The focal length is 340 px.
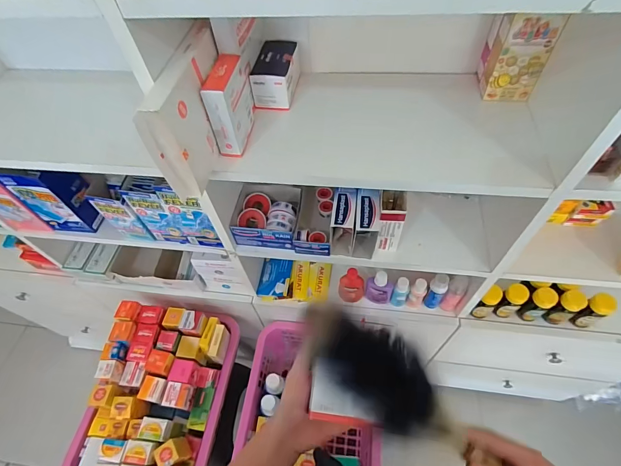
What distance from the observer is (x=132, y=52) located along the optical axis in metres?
0.348

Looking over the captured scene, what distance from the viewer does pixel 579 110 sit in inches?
15.18

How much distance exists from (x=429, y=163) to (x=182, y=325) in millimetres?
644

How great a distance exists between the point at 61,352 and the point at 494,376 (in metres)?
1.745

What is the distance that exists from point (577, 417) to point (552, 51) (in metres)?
1.296

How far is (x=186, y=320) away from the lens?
2.626 feet

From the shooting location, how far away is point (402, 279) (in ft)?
2.390

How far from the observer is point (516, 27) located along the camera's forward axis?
17.34 inches

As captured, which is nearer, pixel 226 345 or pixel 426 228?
pixel 426 228

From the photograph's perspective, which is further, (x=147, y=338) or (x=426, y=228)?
(x=147, y=338)

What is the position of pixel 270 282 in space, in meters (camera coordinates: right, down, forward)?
(-0.099, 0.120, 0.832)

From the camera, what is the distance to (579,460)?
1170mm

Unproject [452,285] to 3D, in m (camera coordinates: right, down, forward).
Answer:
(0.300, 0.111, 0.716)

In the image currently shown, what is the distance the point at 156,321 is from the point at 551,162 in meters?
0.842

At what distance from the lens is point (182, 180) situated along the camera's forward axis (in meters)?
0.429

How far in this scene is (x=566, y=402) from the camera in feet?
3.913

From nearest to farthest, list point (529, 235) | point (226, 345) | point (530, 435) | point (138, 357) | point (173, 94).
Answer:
point (173, 94)
point (529, 235)
point (138, 357)
point (226, 345)
point (530, 435)

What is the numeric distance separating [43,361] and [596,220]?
1980 millimetres

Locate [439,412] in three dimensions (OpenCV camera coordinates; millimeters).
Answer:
(128, 178, 337)

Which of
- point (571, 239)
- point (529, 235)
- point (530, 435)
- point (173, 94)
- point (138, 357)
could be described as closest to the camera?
point (173, 94)

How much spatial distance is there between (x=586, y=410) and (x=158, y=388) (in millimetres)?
1387

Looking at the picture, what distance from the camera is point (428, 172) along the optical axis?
0.584m
